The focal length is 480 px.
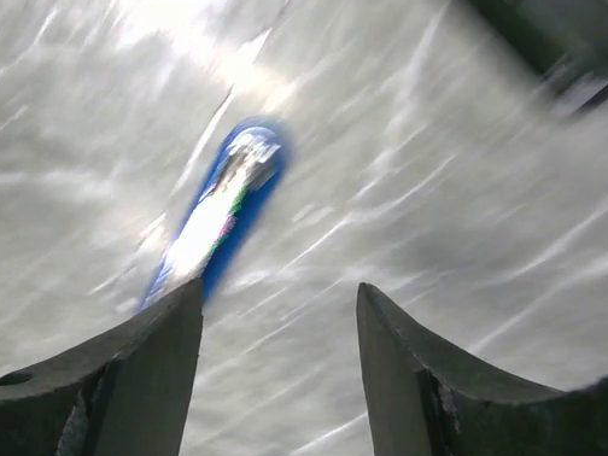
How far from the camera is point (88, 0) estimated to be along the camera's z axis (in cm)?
26.0

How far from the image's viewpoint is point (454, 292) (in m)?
0.278

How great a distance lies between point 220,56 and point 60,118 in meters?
0.100

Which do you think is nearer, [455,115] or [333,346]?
[455,115]

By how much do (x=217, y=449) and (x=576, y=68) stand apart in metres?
0.288

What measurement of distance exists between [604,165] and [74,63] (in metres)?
0.302

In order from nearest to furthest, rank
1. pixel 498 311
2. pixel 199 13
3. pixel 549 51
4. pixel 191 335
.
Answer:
pixel 191 335 → pixel 549 51 → pixel 199 13 → pixel 498 311

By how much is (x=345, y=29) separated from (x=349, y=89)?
1.25 inches

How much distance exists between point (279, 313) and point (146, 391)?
7.43 inches

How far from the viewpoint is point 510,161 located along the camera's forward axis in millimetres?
265

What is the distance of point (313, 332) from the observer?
0.285 meters

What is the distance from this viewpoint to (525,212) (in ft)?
0.884

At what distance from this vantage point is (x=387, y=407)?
0.325 feet

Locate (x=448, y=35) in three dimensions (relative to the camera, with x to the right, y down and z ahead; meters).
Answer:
(0.077, -0.103, 0.256)

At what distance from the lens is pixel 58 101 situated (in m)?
0.269

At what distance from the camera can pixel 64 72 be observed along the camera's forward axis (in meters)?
0.266

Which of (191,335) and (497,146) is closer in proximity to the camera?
(191,335)

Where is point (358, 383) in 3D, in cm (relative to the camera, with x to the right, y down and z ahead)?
(3.3, 9.5, 28.9)

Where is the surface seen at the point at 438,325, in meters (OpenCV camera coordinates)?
(0.080, 0.058, 0.282)

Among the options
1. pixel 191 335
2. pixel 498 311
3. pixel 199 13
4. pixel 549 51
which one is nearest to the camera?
pixel 191 335

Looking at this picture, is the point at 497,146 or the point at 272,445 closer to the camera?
the point at 497,146

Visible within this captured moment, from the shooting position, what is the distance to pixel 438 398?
0.223ft
